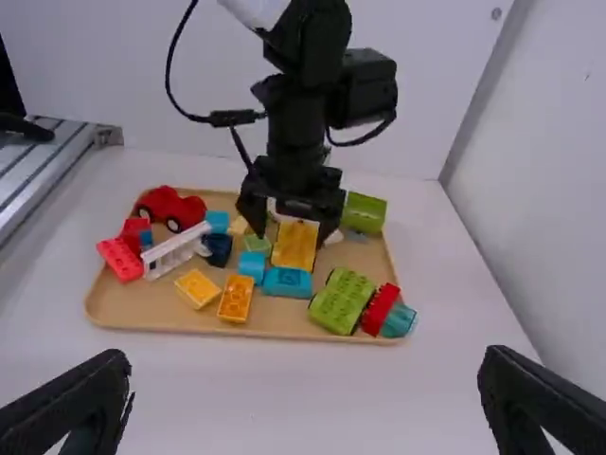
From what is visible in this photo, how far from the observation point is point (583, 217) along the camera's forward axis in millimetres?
452

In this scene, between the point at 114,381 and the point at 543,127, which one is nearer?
the point at 114,381

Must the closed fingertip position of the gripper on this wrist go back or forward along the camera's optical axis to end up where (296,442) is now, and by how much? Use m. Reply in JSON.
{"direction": "forward", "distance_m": 0.250}

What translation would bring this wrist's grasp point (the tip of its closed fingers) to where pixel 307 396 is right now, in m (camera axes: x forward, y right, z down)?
(0.285, 0.002, 0.134)

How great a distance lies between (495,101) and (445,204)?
198 millimetres

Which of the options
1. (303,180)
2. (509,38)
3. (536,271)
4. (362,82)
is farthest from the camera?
(509,38)

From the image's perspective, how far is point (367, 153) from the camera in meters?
0.73

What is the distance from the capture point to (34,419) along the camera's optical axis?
0.06 m

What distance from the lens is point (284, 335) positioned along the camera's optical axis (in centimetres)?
42.3

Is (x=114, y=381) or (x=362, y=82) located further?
(x=362, y=82)

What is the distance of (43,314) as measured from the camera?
0.40 m

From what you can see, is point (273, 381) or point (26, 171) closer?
point (273, 381)

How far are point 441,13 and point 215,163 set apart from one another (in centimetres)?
45.6

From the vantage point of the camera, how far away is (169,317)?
0.42 metres

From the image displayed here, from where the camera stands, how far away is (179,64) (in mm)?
610

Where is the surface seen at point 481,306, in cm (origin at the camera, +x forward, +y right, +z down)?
(51.8, 24.9, 10.5)

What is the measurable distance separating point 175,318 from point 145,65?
1.419 feet

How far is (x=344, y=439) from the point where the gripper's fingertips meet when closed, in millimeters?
307

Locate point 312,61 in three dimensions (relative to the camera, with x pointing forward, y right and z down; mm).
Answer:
(291, 7, -135)

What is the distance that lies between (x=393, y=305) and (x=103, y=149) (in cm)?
57.9

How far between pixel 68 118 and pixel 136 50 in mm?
188

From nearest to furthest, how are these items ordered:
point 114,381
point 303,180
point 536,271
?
point 114,381 < point 303,180 < point 536,271

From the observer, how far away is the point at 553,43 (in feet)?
1.73

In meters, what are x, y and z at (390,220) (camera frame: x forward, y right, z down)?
(0.644, 0.150, -0.020)

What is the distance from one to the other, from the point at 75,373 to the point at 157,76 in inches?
25.54

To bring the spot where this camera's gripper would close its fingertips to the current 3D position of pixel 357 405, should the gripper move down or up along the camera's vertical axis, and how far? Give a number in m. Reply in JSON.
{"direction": "down", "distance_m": 0.143}

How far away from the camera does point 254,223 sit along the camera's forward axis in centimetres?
44.4
